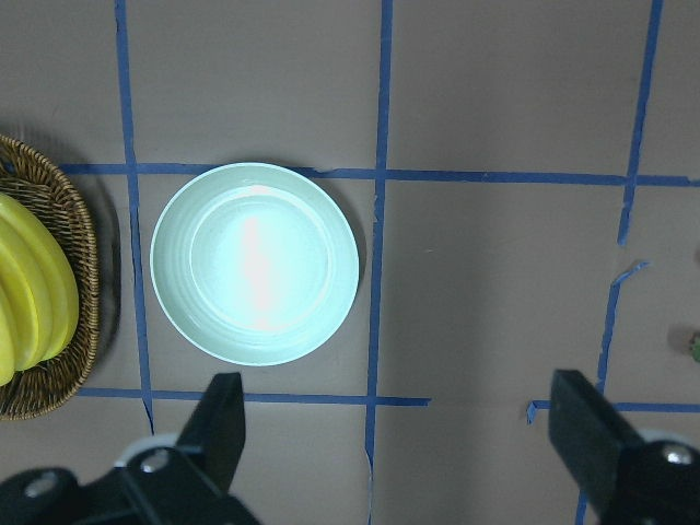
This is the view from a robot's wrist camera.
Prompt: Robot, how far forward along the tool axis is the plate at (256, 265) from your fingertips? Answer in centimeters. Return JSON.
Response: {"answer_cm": 33.9}

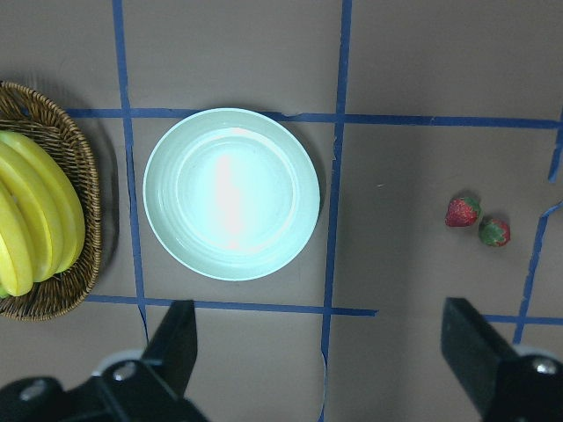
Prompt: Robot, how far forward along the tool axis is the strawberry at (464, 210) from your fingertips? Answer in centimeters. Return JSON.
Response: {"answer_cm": 28.9}

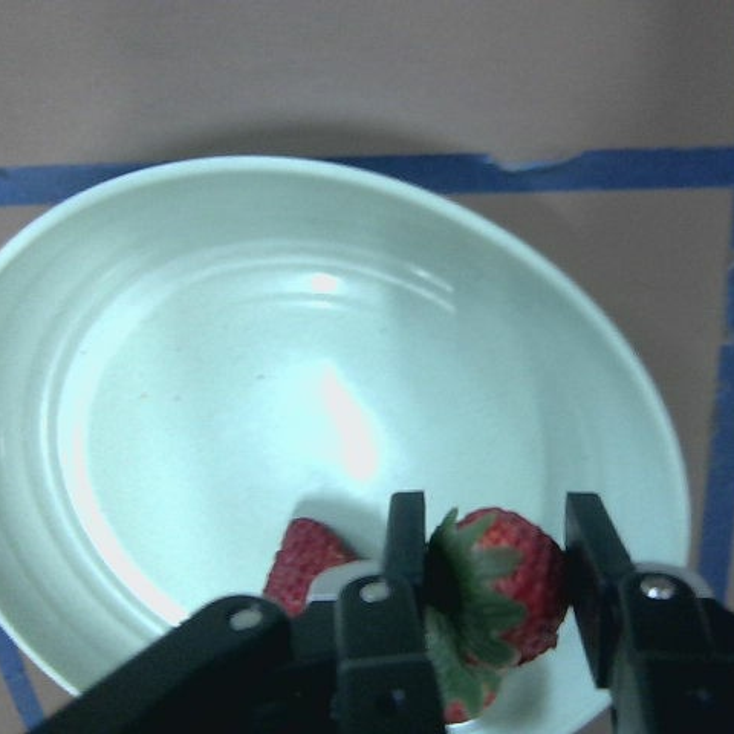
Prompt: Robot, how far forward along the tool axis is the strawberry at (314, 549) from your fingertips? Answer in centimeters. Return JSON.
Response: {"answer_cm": 3.6}

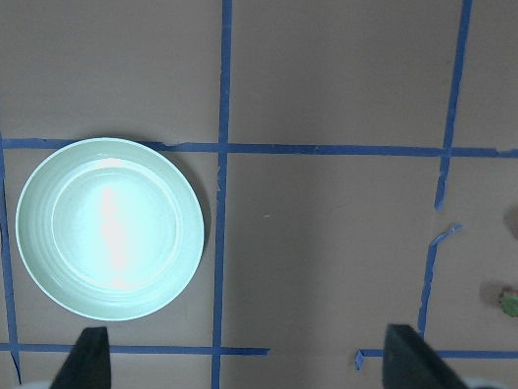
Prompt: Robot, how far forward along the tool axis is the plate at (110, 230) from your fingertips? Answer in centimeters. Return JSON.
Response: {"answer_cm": 33.6}

